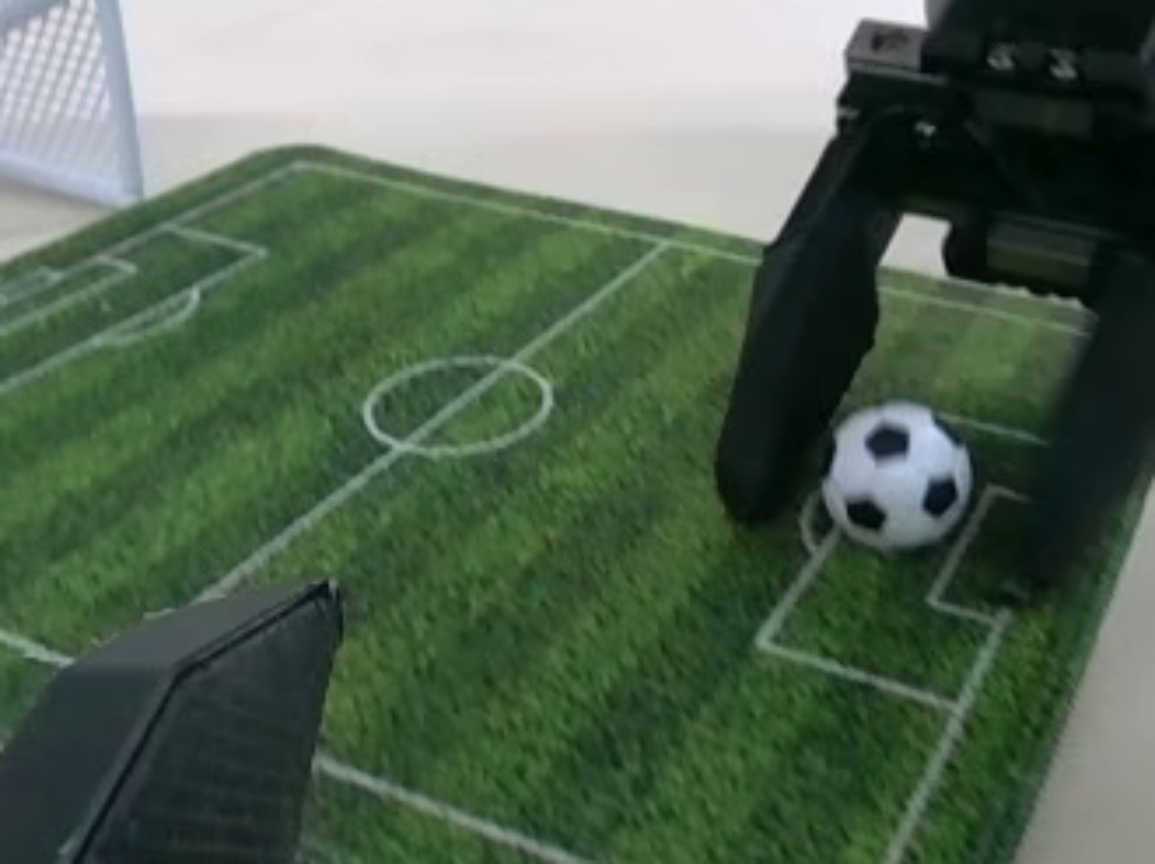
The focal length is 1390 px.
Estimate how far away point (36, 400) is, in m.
0.254
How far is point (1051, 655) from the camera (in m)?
0.200
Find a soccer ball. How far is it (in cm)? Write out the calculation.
Pixel: (897, 473)
Opposite edges: (824, 477), (971, 477)
Size in pixels = 971 − 824 = 147 px
Real size ≈ 2.4 cm
Distance = focal length × real size / size in pixels = 1390 × 2.4 / 147 = 22.7 cm
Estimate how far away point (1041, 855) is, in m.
0.171
